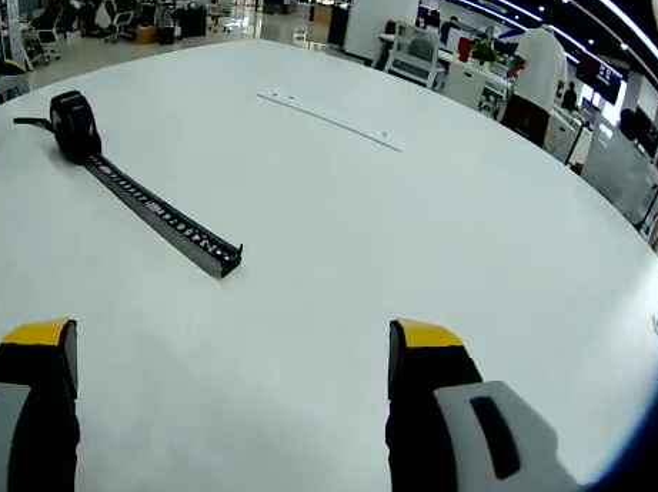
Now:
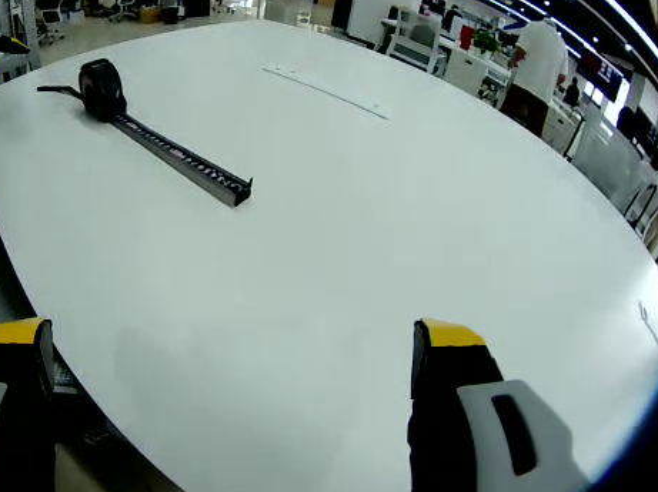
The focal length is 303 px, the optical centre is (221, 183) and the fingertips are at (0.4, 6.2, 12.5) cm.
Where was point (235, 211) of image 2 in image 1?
[222, 283]
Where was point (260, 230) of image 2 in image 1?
[249, 304]
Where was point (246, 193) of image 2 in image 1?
[234, 262]
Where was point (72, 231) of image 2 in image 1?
[34, 304]
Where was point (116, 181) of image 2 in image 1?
[84, 242]
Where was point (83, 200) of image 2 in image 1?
[47, 264]
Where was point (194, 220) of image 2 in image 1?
[172, 296]
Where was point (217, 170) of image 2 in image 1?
[200, 231]
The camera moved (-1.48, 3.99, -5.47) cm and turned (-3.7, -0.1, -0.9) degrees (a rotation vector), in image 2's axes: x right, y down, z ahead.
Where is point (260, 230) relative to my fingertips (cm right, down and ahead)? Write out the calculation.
Match in image 1: (249, 304)
Lens distortion: too large to triangulate
Estimated depth ≈ 28.9 cm
Right of the camera = (x − centre x) × depth / focal length = (260 − 221) × 28.9 / 303 = 3.7 cm
Down from the camera = (y − centre y) × depth / focal length = (230 − 183) × 28.9 / 303 = 4.5 cm
Offset = (right, down, depth) − fingertips = (3.7, 4.5, 28.9) − (0.4, 6.2, 12.5) = (3.3, -1.7, 16.4) cm
Between the fingers? no
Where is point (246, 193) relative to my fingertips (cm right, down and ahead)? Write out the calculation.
Match in image 1: (234, 262)
Lens distortion: small
Corrected for the turn = (234, 262) rotated by (3.7, 0.1, 0.9) degrees = (233, 242)
Parallax in y = 242 − 193 = 49 px
Pixels from centre = 242 − 183 = 59 px
Depth = (focal length × move down − pixels from centre × move ahead) / parallax = (303 × 3.99 − 59 × (-5.47)) / 49 = (1208.97 − (-322.73)) / 49 = 1531.7 / 49 = 31.3 cm
Right of the camera = (x − centre x) × depth / focal length = (246 − 221) × 31.3 / 303 = 2.6 cm
Down from the camera = (y − centre y) × depth / focal length = (193 − 183) × 31.3 / 303 = 1.0 cm
Offset = (right, down, depth) − fingertips = (2.6, 1.0, 31.3) − (0.4, 6.2, 12.5) = (2.2, -5.2, 18.8) cm
Between the fingers? no
